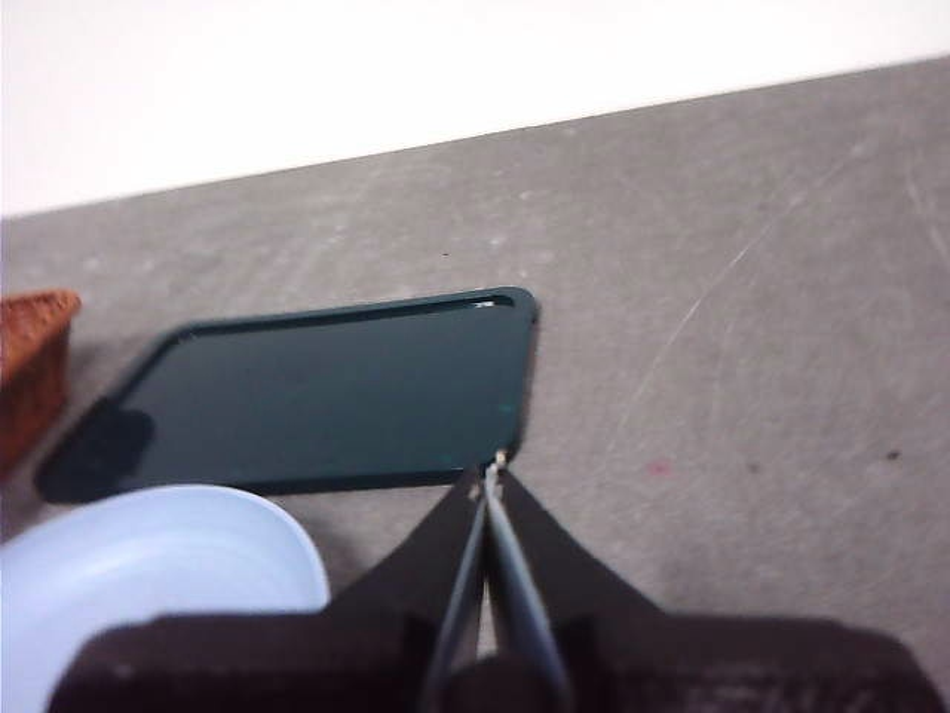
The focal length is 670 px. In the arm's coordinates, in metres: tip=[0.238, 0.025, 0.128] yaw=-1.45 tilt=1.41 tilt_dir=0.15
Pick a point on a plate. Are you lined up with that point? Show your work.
Plate: pixel (150, 559)
Spot straight below the gripper: below the picture
Gap right in the picture ~ -0.175 m
Gap up in the picture ~ 0.123 m
Picture right, in the arm's axes = (cos(yaw), sin(yaw)) = (cos(-1.45), sin(-1.45)) = (0.121, -0.993)
Picture up, in the arm's axes = (-sin(yaw), cos(yaw)) = (0.993, 0.121)
Move = gap right * picture right + gap up * picture up = -0.175 * (0.121, -0.993) + 0.123 * (0.993, 0.121) = (0.101, 0.189) m
New position = tip + move = (0.238, 0.025) + (0.101, 0.189) = (0.339, 0.214) m
Length of the move = sqrt(0.101**2 + 0.189**2) = 0.214 m
Lined up (within 0.02 m)? 0.214 >= 0.02, so no
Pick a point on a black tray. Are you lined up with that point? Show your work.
Black tray: pixel (312, 391)
Spot straight below the gripper: below the picture
Gap right in the picture ~ -0.120 m
Gap up in the picture ~ 0.225 m
Picture right, in the arm's axes = (cos(yaw), sin(yaw)) = (cos(-1.45), sin(-1.45)) = (0.121, -0.993)
Picture up, in the arm's axes = (-sin(yaw), cos(yaw)) = (0.993, 0.121)
Move = gap right * picture right + gap up * picture up = -0.120 * (0.121, -0.993) + 0.225 * (0.993, 0.121) = (0.209, 0.146) m
New position = tip + move = (0.238, 0.025) + (0.209, 0.146) = (0.447, 0.171) m
Length of the move = sqrt(0.209**2 + 0.146**2) = 0.255 m
Lined up (within 0.02 m)? 0.255 >= 0.02, so no
